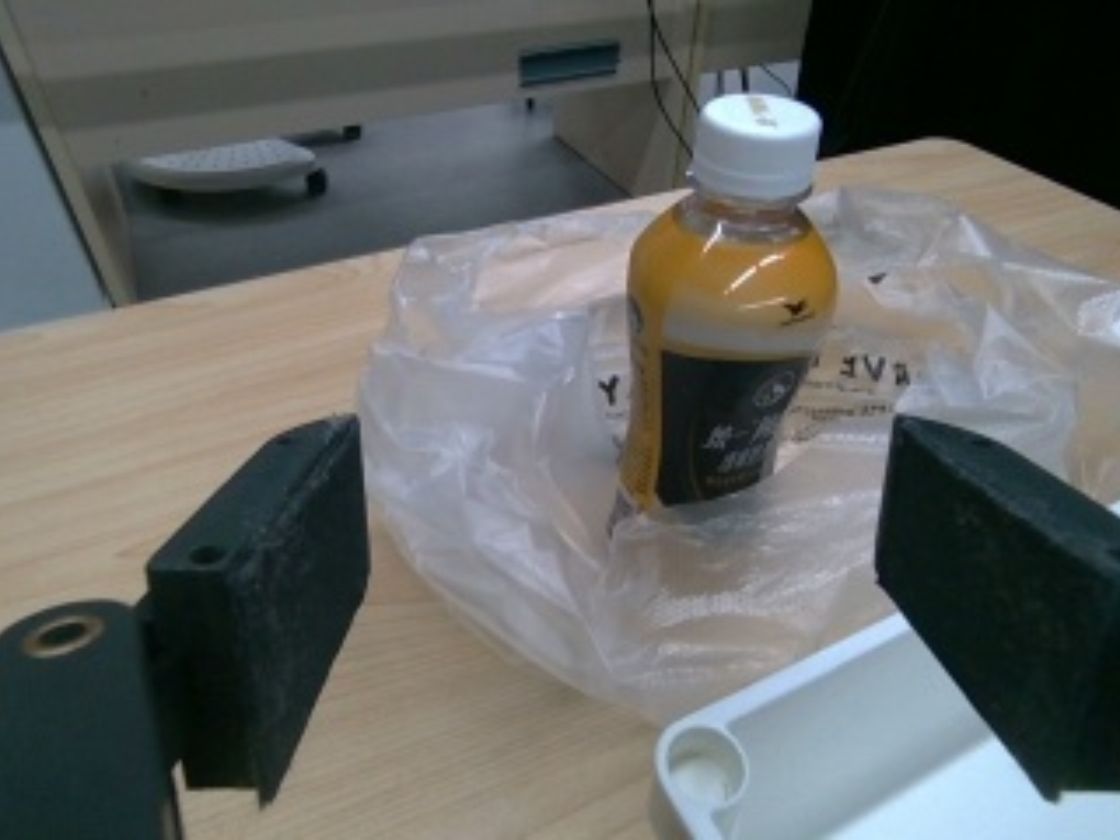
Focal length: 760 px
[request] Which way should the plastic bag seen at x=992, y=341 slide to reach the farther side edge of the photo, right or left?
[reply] Left
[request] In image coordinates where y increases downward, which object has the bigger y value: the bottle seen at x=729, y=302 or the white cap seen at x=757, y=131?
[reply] The bottle
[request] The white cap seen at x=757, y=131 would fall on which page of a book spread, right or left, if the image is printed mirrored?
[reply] Left
